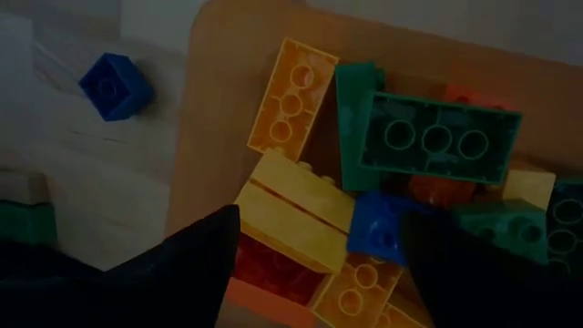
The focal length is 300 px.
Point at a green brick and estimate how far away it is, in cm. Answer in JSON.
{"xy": [27, 220], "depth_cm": 24.8}
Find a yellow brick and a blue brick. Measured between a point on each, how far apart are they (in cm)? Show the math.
Yellow brick: at (312, 238), depth: about 15.3 cm
Blue brick: at (118, 90), depth: about 19.4 cm
Difference across the image: about 15.3 cm
Depth difference = 19.4 - 15.3 = 4.1 cm
Total distance = sqrt(difference across the image^2 + depth difference^2) = sqrt(15.3^2 + 4.1^2) = 15.8 cm
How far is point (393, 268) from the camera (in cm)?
16.7
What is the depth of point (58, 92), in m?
0.231
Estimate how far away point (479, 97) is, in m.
0.145
